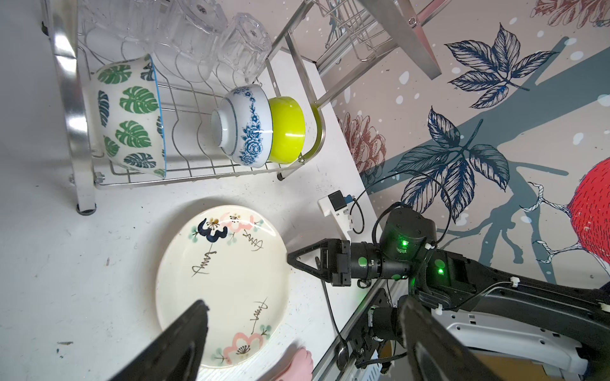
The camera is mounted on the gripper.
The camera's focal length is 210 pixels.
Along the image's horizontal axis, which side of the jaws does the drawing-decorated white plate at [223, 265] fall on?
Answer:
left
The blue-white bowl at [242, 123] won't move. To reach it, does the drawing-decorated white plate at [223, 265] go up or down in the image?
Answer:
up
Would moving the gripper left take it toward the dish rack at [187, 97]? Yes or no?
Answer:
Yes.
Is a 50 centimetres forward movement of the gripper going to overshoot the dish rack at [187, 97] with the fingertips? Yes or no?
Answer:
Yes.
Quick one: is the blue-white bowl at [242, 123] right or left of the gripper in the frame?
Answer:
left
